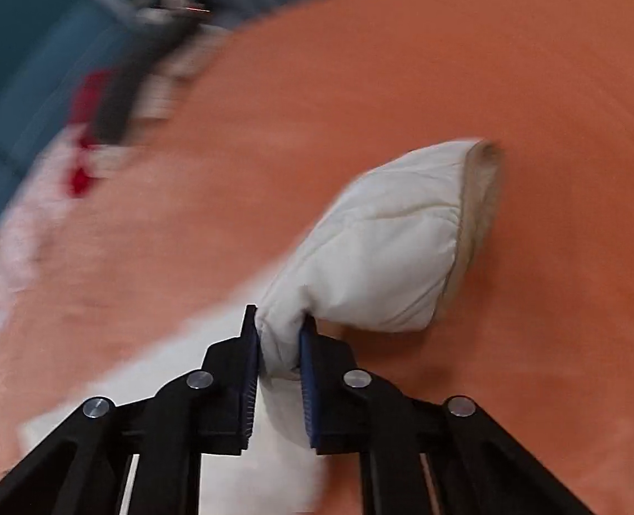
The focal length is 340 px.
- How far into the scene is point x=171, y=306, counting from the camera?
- About 31.7 cm
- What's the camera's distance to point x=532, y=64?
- About 20.8 cm
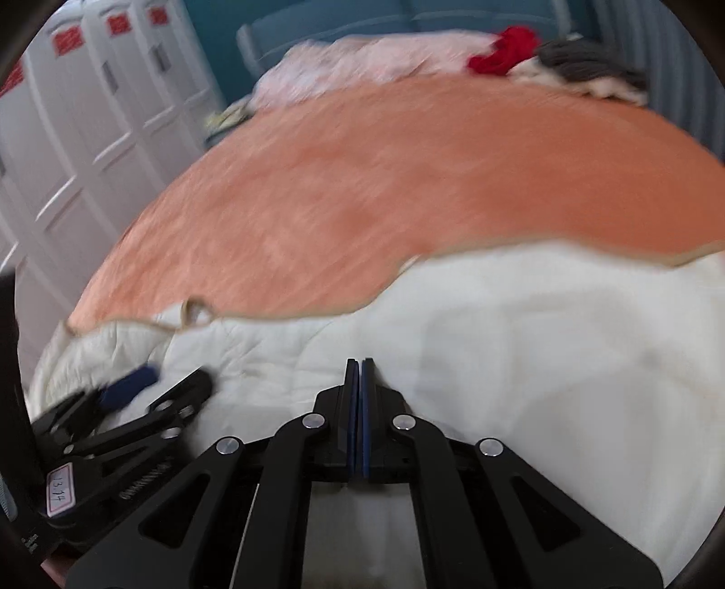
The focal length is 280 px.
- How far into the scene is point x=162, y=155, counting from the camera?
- About 111.8 cm
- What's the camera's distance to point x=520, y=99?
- About 44.0 cm
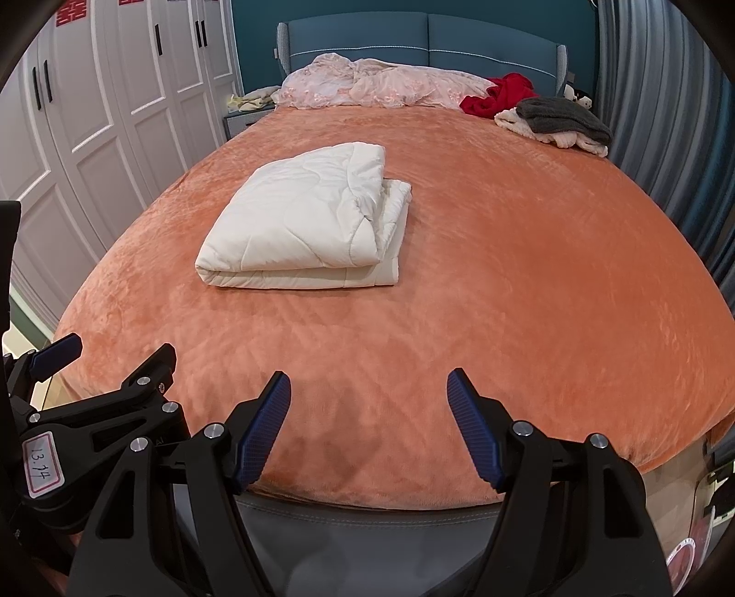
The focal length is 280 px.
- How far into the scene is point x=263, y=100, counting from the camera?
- About 146.2 cm
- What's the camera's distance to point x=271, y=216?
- About 31.6 cm
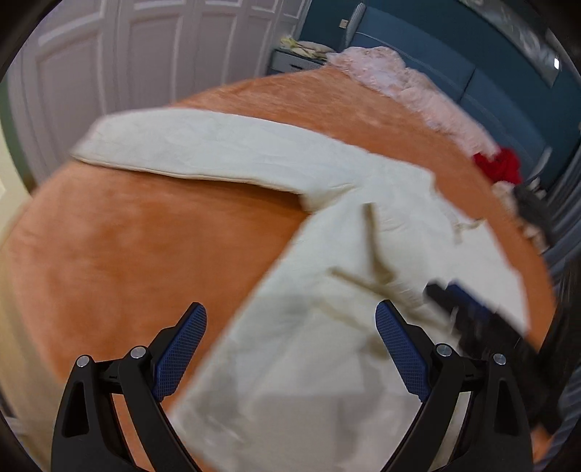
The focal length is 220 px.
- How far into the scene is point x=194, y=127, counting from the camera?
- About 28.6 cm
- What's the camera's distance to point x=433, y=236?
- About 31.1 cm
